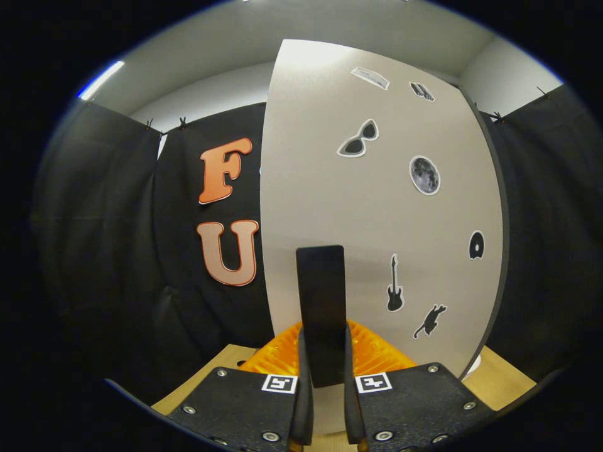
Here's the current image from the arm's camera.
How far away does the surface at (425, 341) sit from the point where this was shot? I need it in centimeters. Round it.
About 17 centimeters.

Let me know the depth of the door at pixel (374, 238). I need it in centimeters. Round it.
About 17 centimeters.

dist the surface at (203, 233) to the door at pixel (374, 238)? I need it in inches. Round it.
About 32 inches.

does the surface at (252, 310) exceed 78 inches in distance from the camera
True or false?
False.

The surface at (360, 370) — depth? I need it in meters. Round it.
About 0.07 meters.

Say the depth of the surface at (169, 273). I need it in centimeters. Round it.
About 64 centimeters.

